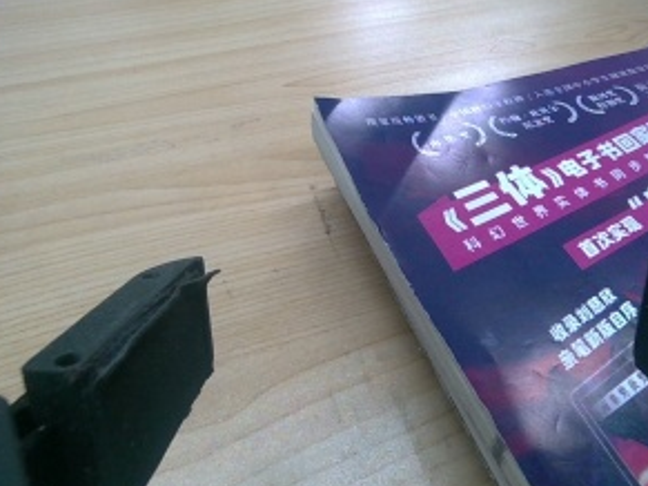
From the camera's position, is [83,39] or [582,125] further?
[83,39]

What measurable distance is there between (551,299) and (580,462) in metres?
0.044

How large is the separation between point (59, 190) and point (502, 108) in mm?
190

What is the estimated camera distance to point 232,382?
0.157 meters

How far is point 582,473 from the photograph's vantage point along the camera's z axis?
0.102m

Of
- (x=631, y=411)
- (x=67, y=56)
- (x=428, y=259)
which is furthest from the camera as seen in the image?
(x=67, y=56)

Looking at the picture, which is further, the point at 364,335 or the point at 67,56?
the point at 67,56

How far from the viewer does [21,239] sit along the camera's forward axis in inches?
7.91

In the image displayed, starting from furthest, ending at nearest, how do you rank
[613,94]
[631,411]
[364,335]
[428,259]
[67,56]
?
[67,56], [613,94], [364,335], [428,259], [631,411]

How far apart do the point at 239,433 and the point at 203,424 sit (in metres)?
0.011

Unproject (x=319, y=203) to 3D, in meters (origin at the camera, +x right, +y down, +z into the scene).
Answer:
(-0.001, -0.016, 0.206)

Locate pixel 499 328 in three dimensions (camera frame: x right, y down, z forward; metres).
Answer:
(0.047, 0.023, 0.126)

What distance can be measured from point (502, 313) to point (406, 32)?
0.746 feet

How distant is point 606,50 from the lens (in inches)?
11.03

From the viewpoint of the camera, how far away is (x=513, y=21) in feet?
1.005

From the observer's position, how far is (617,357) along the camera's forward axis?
0.391 ft

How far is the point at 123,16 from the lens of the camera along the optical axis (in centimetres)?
32.0

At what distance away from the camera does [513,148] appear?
174 mm

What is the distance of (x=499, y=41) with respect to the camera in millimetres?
290

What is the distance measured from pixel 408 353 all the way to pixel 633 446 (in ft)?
0.232

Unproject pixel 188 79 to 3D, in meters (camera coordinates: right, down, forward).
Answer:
(-0.073, -0.089, 0.272)

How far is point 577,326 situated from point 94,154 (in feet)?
0.702

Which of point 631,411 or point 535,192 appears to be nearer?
point 631,411
